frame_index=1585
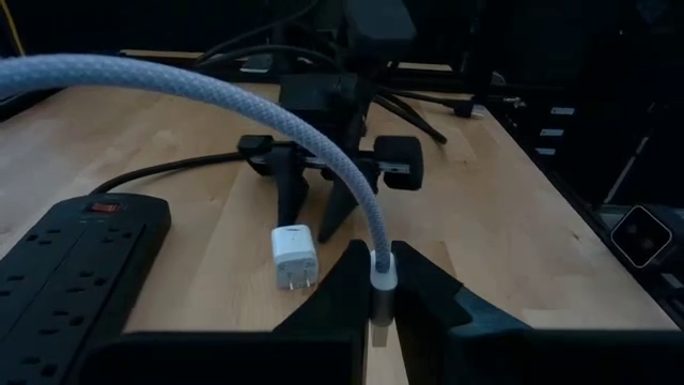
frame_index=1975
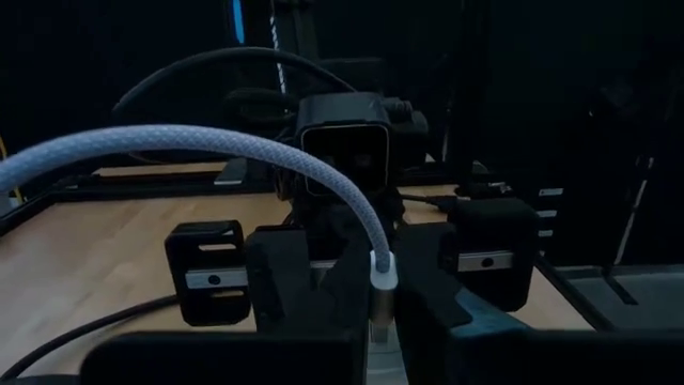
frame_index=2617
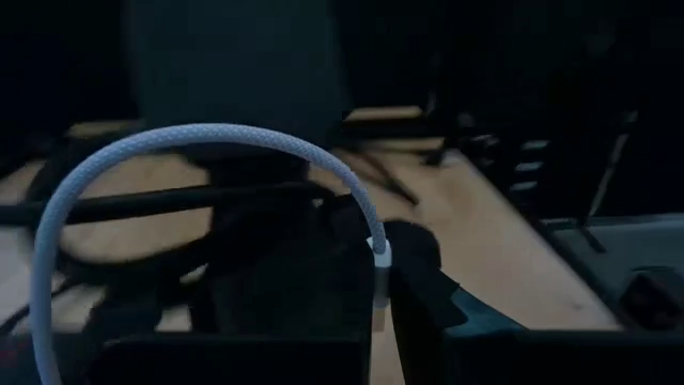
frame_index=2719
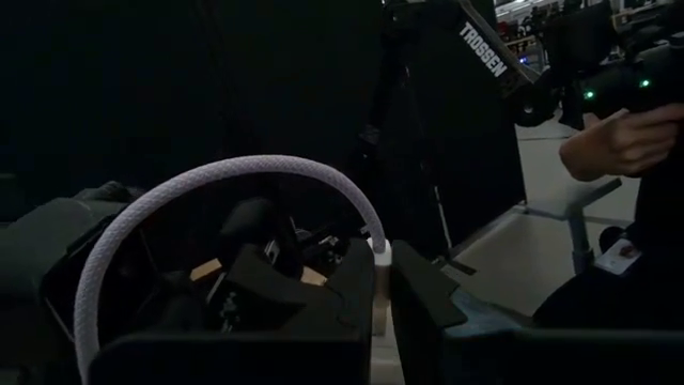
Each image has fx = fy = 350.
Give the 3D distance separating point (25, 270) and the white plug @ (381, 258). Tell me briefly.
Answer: Looks like 0.112 m.
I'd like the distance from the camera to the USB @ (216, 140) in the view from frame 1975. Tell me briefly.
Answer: Close to 0.063 m.
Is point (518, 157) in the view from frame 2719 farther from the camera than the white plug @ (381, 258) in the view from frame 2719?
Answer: yes
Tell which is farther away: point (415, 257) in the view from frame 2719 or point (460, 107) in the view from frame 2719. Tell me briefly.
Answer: That would be point (460, 107) in the view from frame 2719.
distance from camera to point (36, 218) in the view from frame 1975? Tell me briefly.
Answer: It's about 0.528 m away.
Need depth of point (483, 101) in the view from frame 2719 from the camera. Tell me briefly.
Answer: Its depth is about 2.112 m.
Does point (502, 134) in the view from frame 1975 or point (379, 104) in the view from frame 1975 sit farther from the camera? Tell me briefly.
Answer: Point (502, 134) in the view from frame 1975 is farther.
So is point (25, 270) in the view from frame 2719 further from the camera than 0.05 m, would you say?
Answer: yes
